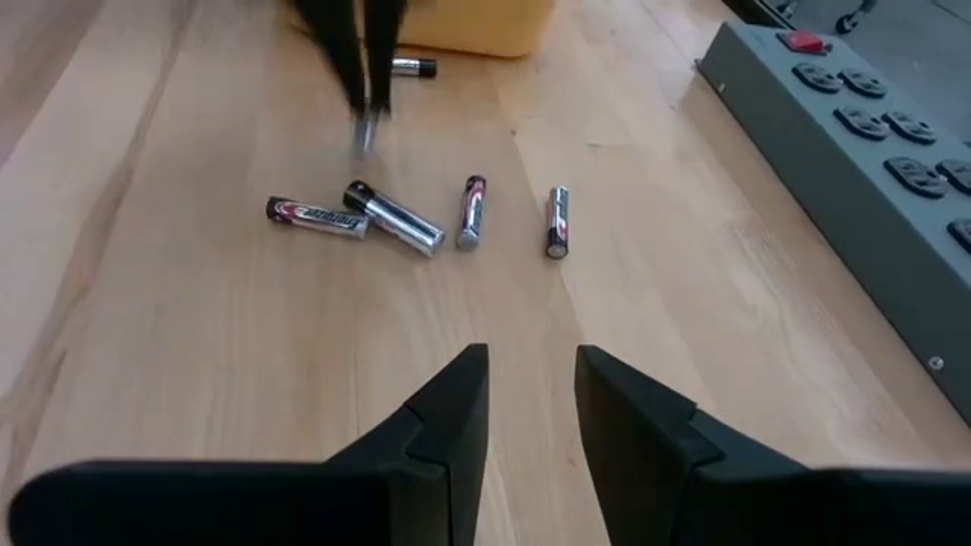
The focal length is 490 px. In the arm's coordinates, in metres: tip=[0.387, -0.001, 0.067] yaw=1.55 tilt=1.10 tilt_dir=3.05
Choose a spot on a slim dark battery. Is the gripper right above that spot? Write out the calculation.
Slim dark battery: pixel (557, 217)
Spot straight below the gripper: (488, 478)
Gap right in the image ≈ 0.032 m
Gap up in the image ≈ 0.125 m
Image right, in the arm's axes = (cos(yaw), sin(yaw)) = (cos(1.55), sin(1.55)) = (0.021, 1.000)
Image up, in the arm's axes = (-sin(yaw), cos(yaw)) = (-1.000, 0.021)
Move = gap right * image right + gap up * image up = 0.032 * (0.021, 1.000) + 0.125 * (-1.000, 0.021) = (-0.124, 0.035) m
New position = tip + move = (0.387, -0.001) + (-0.124, 0.035) = (0.263, 0.034) m
Distance to move = sqrt((-0.124)^2 + 0.035^2) = 0.129 m
Lined up (within 0.02 m)? 0.129 >= 0.02, so no
